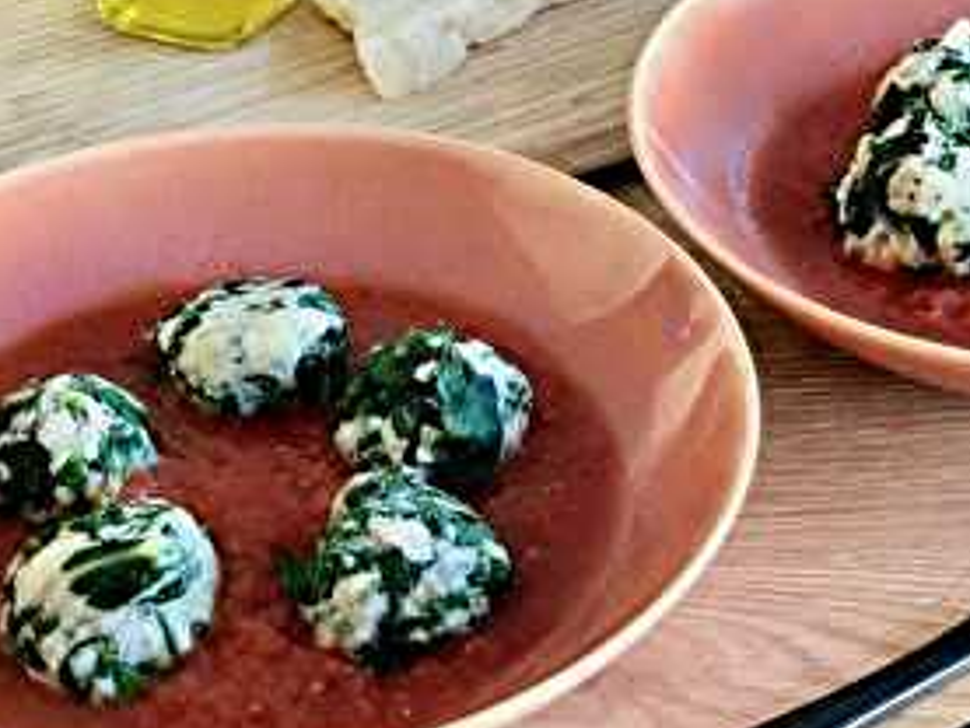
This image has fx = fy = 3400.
Q1. The green herb dumpling seen at (397, 568) — how wide is it in reality (cm)?
A1. 4.2 cm

Q2. I'd like the distance from the camera to the green herb dumpling seen at (397, 568). In cm, please.
A2. 66.4 cm

Q3. What's the distance from my viewpoint to the table knife (cm)?
A3. 69.6 cm

